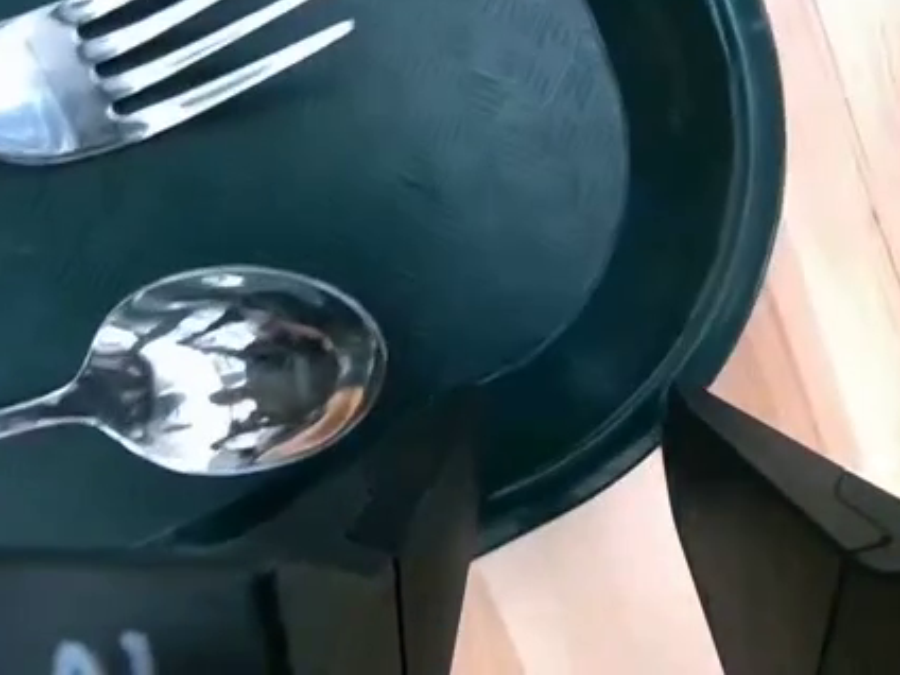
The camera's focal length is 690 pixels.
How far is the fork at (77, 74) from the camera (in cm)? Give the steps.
Physical span ≈ 2.4 cm
Opposite edges: (46, 5), (111, 148)
Span in the image = sqrt((111 - 46)^2 + (148 - 5)^2) = 157 px
Depth = focal length * physical span / span in the image = 690 * 2.4 / 157 = 10.5 cm
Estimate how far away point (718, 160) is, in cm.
12.0
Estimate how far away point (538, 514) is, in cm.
11.6
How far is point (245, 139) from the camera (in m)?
0.119
